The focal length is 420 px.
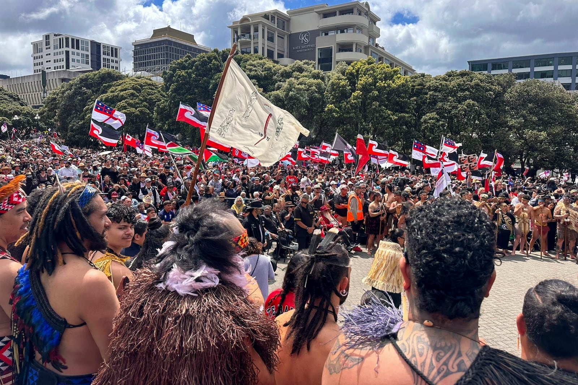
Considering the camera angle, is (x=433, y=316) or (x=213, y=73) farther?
(x=213, y=73)

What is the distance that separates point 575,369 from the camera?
1865 mm

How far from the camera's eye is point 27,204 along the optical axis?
343 cm

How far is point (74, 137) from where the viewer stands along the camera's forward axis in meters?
50.5

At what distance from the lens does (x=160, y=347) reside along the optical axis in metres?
1.73

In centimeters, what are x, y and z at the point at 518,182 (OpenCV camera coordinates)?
(1369, -60, 2494)

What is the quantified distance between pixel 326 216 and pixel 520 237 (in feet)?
21.7

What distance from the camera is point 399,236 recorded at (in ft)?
18.7

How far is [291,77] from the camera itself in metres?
39.1

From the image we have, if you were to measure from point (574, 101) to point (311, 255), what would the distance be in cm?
4184

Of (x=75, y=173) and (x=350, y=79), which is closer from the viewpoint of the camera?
(x=75, y=173)

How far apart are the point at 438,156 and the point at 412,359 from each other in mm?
20246

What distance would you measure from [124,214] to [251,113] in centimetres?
206

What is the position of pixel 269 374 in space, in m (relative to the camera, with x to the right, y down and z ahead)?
(-0.09, 0.85, 1.96)

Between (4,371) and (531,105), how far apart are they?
129 ft

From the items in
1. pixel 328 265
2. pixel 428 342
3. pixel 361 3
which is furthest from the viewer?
pixel 361 3

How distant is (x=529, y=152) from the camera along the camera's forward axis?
33.8 meters

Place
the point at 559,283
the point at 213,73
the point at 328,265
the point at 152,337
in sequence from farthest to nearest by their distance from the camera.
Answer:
the point at 213,73, the point at 328,265, the point at 559,283, the point at 152,337

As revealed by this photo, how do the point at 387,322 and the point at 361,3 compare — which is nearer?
the point at 387,322

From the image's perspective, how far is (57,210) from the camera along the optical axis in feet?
7.64

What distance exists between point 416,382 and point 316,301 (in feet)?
3.86

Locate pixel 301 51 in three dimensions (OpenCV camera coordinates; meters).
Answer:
(2.07, -24.10, 71.62)

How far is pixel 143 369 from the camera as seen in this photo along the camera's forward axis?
5.81 ft
